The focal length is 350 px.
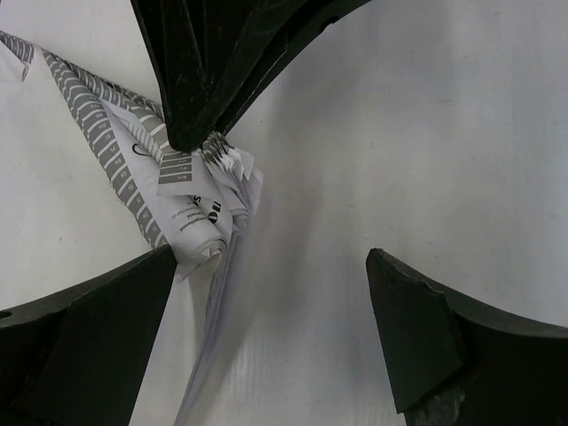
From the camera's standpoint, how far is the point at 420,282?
0.103 m

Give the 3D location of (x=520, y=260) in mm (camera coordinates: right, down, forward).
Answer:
(137, 24, 199)

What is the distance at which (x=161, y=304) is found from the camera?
139 mm

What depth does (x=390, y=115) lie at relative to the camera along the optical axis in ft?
0.728

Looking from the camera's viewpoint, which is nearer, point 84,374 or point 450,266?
point 84,374

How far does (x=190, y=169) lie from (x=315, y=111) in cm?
11.3

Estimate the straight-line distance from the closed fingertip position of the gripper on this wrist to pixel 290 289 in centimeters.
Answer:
7.2

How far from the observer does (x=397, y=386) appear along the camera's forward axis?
0.376ft

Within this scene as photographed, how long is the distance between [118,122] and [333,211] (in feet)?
0.424

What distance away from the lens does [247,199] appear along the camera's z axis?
15.8 cm

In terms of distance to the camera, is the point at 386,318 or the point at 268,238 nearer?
the point at 386,318

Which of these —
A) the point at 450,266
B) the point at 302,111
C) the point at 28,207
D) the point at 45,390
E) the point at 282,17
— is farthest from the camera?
the point at 28,207

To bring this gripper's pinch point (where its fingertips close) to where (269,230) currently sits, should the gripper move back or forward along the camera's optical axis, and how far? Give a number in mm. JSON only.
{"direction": "forward", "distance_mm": 73}

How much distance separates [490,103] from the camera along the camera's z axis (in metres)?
0.216

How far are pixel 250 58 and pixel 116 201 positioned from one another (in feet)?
0.532

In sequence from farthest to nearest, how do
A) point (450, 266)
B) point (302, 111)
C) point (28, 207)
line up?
1. point (28, 207)
2. point (302, 111)
3. point (450, 266)

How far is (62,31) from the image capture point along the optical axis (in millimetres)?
274

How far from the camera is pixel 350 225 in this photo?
215mm

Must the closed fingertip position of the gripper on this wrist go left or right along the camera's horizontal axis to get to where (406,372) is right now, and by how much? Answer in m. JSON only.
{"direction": "right", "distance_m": 0.044}

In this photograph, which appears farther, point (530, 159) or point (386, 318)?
point (530, 159)

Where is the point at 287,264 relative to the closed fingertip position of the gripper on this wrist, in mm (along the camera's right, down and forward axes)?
(8, 12, 69)

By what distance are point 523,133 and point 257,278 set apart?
186 mm

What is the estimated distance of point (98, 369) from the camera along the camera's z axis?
3.63 inches

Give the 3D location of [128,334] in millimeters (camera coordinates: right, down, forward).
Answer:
(-49, 37, 109)

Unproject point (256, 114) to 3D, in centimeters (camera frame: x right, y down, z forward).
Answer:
(-1.8, -7.0, 23.5)

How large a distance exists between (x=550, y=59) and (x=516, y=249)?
0.403 feet

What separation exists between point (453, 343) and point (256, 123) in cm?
18.9
